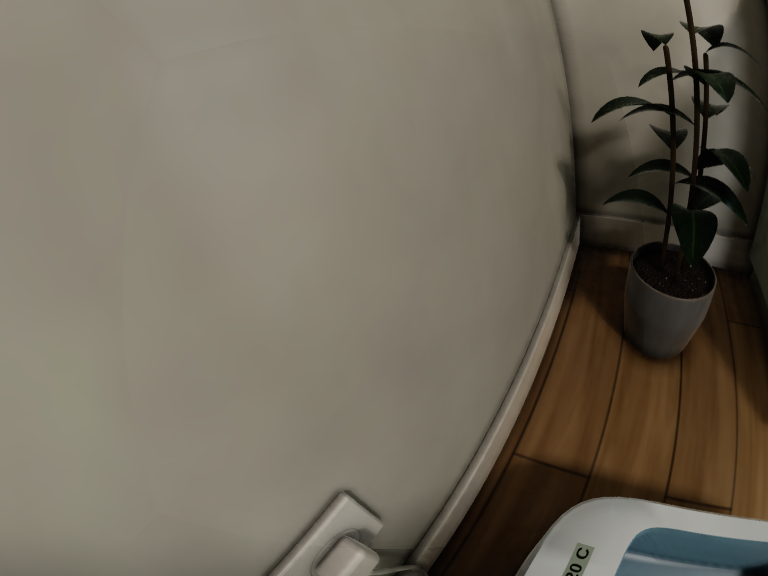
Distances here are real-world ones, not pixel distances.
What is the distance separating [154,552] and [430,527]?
349mm

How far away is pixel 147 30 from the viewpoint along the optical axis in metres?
0.067

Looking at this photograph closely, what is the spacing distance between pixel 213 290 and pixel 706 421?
717 millimetres

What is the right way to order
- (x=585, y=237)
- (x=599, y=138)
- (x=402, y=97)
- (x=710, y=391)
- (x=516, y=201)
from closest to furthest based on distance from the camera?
(x=402, y=97)
(x=516, y=201)
(x=710, y=391)
(x=599, y=138)
(x=585, y=237)

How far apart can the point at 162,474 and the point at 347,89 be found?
190 millimetres

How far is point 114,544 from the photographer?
0.248 ft

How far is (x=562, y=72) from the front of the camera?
1.883 ft

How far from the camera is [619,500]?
0.767ft

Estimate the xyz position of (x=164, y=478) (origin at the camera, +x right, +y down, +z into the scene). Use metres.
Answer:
(-0.088, 0.077, 0.098)

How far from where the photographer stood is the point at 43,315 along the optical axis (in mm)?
62

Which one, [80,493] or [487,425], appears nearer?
[80,493]

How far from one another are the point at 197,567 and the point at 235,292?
146 millimetres

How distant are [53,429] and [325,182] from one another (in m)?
0.149

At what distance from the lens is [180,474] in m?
0.104

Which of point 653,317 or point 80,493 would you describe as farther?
point 653,317

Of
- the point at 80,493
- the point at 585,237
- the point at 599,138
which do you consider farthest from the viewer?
the point at 585,237

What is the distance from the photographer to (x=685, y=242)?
30.2 cm

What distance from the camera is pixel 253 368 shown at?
0.424 feet

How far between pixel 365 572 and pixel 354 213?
0.770 feet

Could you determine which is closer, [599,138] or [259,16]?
[259,16]

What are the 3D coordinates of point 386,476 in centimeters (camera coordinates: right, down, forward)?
(0.2, 14.7, 23.1)

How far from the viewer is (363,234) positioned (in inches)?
6.63

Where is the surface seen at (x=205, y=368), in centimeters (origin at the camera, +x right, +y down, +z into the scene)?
(-6.8, 3.1, 11.1)
